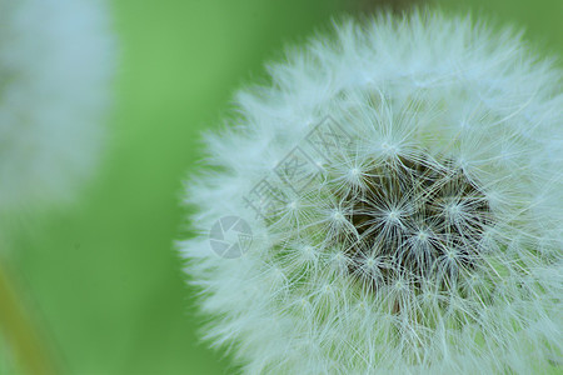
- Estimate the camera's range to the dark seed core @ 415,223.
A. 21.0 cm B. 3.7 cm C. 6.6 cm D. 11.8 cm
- D
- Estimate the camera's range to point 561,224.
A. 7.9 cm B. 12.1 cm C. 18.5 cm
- B
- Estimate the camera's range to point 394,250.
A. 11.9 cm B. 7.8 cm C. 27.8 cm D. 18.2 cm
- A
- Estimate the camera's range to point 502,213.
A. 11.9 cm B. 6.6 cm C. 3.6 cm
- A
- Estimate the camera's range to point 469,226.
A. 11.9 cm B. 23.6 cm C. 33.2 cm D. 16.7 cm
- A
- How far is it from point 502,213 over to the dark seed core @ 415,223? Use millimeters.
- 9 mm
